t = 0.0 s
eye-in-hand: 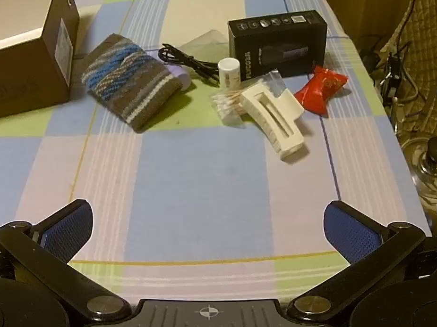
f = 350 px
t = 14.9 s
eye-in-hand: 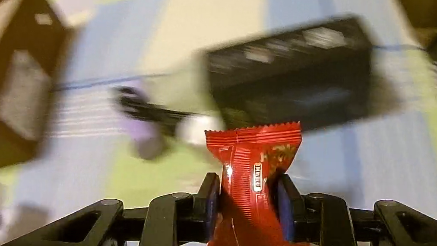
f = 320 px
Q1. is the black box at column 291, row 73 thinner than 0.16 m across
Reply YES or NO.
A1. YES

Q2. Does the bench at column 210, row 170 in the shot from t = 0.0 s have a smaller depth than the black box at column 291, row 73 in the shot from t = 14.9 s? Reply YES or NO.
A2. NO

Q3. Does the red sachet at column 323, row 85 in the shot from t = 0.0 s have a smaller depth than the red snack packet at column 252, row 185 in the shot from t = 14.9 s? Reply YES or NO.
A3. NO

